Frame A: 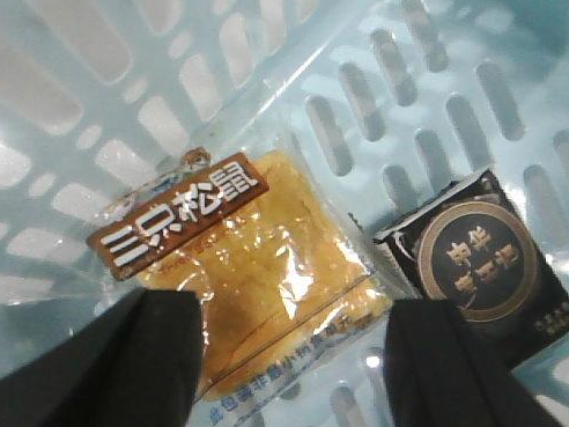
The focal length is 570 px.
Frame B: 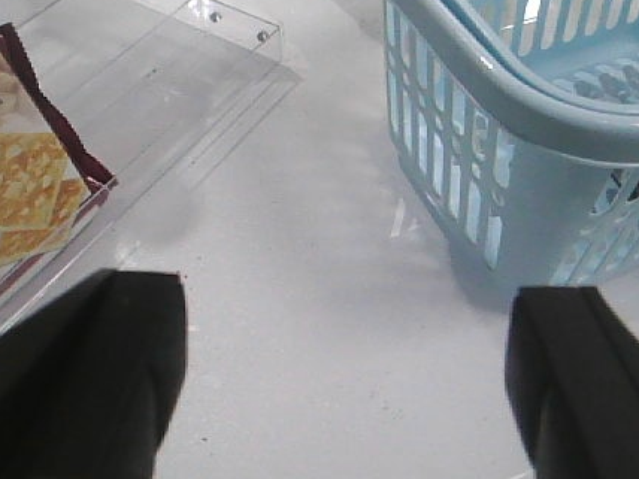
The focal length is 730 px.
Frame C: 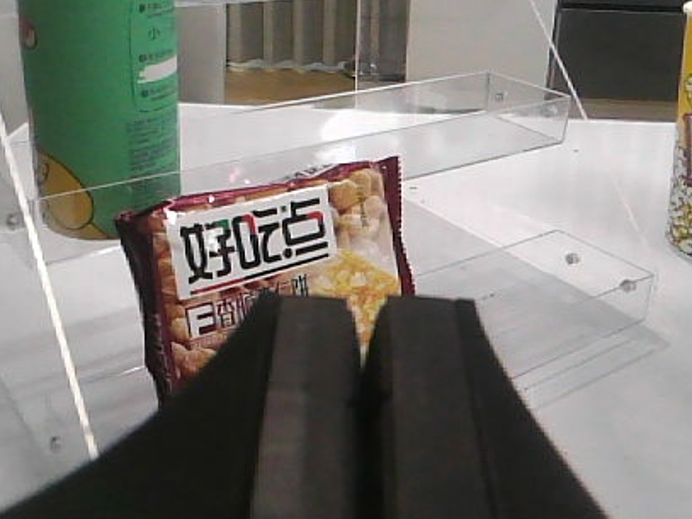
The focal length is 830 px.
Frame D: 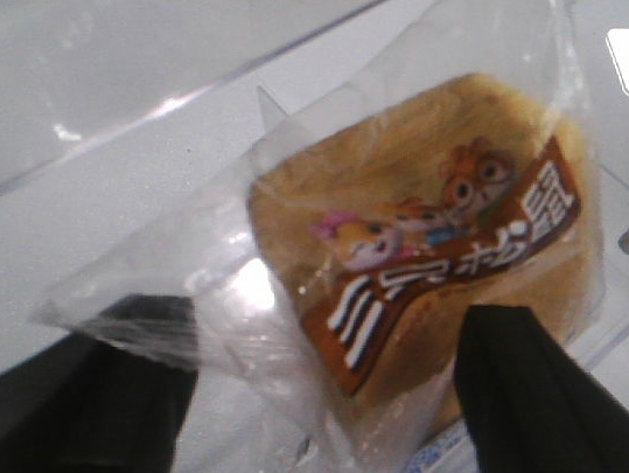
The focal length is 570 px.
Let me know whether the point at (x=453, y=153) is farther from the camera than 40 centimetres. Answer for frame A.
Nope
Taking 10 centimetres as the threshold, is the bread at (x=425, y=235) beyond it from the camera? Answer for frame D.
Yep
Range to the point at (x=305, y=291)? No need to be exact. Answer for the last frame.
12 centimetres
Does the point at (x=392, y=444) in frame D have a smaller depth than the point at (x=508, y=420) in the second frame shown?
Yep
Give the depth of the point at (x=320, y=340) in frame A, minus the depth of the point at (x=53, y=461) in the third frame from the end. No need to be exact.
12 centimetres
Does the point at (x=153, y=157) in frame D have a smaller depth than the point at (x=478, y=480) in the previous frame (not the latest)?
Nope
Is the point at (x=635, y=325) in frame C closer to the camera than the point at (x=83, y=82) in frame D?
Nope
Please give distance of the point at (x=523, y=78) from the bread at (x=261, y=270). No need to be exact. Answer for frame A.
16 centimetres
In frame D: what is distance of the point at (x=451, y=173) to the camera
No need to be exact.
13 centimetres
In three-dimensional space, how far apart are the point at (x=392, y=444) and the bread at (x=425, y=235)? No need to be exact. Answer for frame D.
5 centimetres
